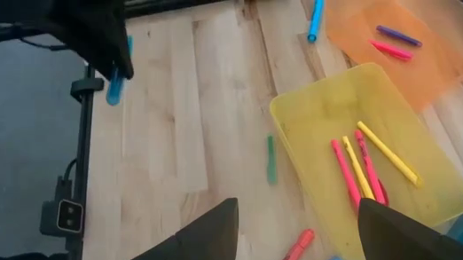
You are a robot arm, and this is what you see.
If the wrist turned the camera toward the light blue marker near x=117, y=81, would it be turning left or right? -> left
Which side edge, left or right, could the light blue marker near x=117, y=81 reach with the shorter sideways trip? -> left
